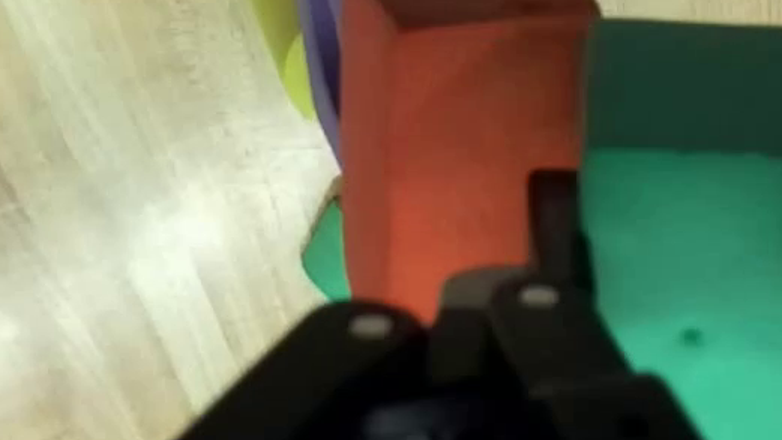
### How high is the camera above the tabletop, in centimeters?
42.5

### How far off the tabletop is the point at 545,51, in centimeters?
27.2

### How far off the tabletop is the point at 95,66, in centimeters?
0.0

